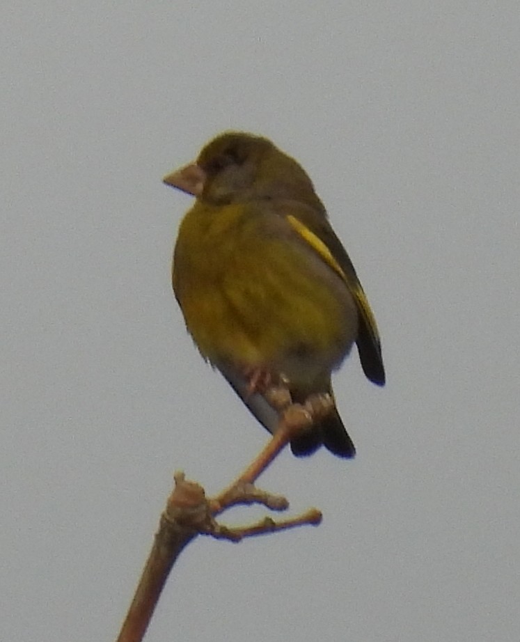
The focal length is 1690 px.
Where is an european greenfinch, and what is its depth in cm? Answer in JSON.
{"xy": [269, 282], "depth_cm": 65.2}
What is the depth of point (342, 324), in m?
0.67
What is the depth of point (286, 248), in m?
0.67
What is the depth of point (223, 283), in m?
0.65
